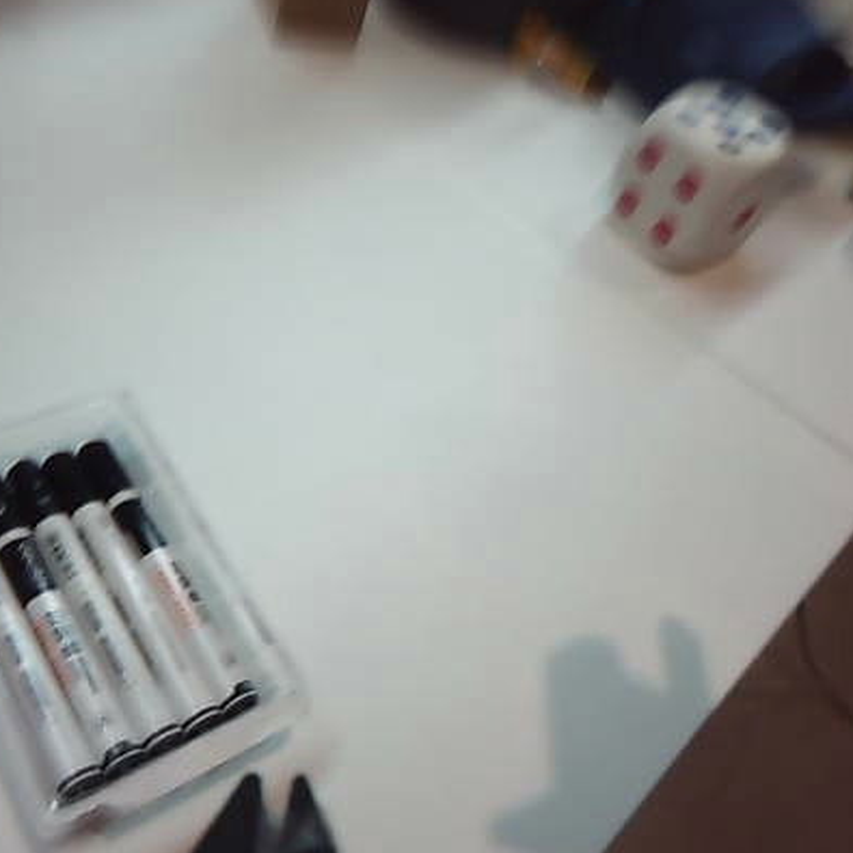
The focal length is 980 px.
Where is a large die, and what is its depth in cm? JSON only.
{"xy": [700, 173], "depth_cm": 61.4}
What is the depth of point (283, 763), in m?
0.376
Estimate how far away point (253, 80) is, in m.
0.673
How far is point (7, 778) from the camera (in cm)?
34.7
